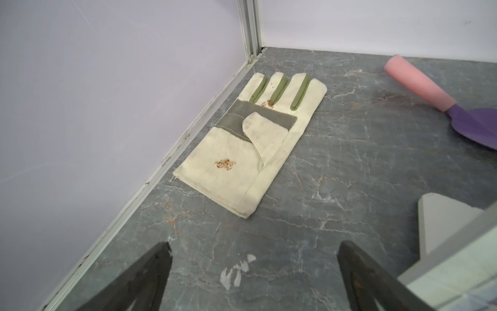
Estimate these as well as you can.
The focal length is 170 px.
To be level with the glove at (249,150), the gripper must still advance 164 millimeters.
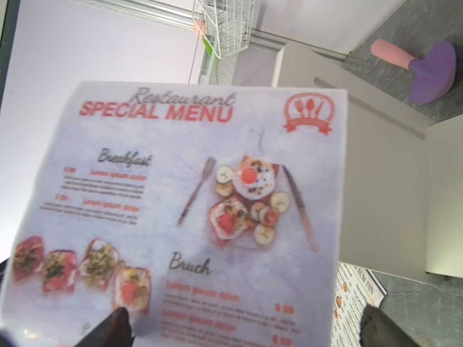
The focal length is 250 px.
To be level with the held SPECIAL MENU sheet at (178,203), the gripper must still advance 24 millimeters.
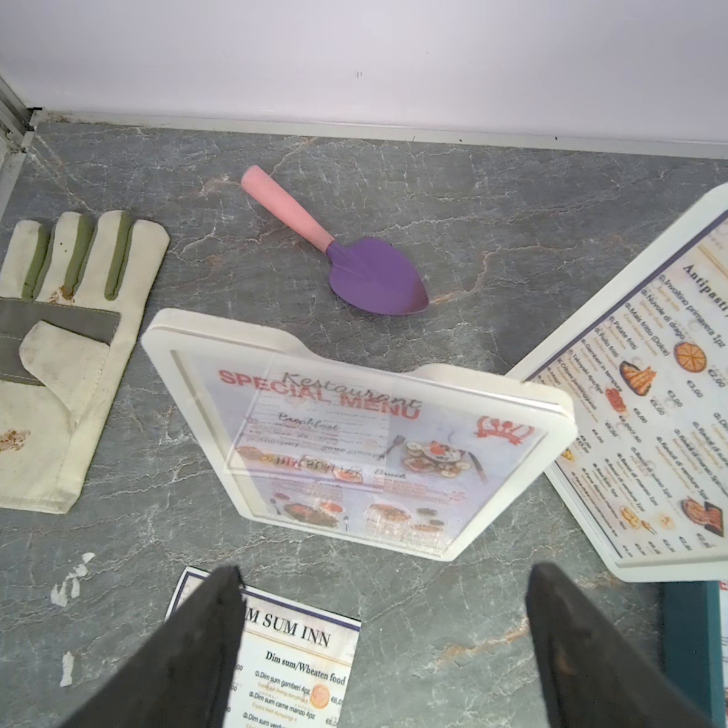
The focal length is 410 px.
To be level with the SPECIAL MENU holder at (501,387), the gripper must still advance 68 millimeters.
